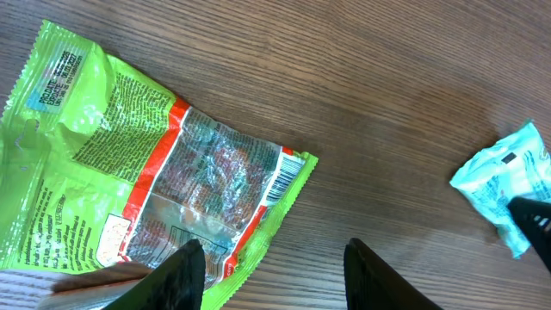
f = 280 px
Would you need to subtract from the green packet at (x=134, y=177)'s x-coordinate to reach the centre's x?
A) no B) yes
A
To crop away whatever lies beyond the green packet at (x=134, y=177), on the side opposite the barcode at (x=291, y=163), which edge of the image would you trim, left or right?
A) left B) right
A
